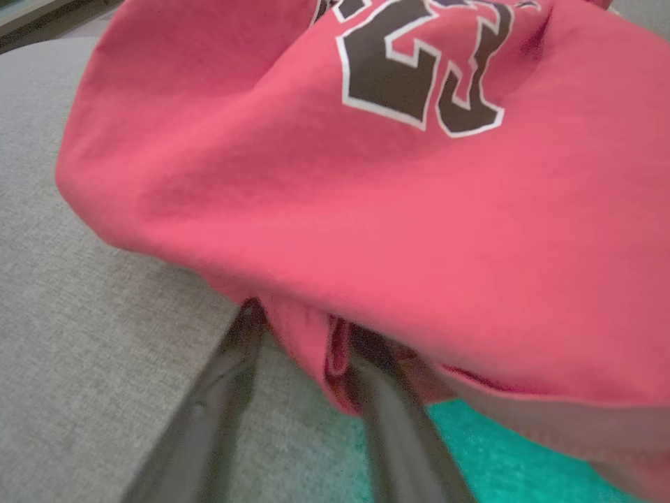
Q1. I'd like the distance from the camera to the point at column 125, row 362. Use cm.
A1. 10.3 centimeters

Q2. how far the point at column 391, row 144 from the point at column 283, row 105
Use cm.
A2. 4.6 centimeters

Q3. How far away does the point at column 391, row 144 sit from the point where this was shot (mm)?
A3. 144 millimeters

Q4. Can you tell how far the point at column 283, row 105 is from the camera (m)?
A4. 0.124 meters

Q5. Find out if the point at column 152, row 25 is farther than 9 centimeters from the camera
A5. Yes

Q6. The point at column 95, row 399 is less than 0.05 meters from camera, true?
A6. No

